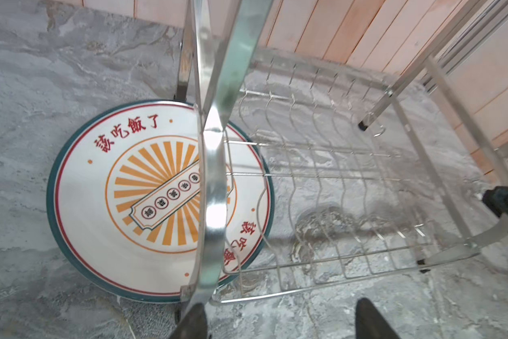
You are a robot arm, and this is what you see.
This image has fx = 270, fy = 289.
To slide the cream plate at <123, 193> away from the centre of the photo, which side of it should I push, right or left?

Right

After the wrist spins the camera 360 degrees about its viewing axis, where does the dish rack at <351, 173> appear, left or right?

Right

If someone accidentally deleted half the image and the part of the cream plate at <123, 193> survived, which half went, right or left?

Right

